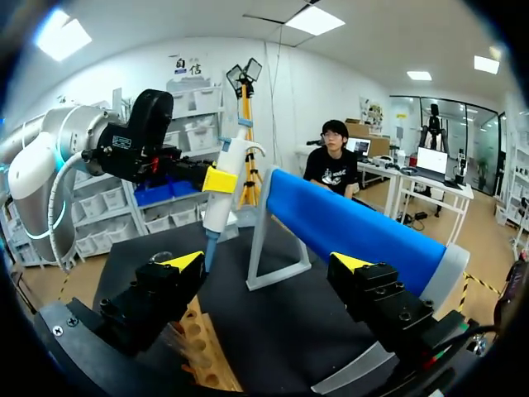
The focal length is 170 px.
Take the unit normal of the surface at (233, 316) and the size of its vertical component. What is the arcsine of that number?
90 deg
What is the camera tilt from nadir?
67 deg
